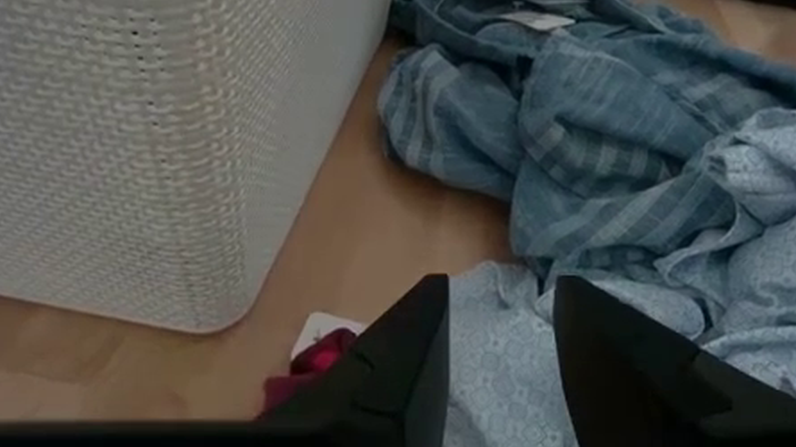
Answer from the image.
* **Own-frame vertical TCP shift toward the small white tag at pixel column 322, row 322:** down
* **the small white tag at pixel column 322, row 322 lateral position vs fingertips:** 3 inches to the left
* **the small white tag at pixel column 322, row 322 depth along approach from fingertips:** 5 inches
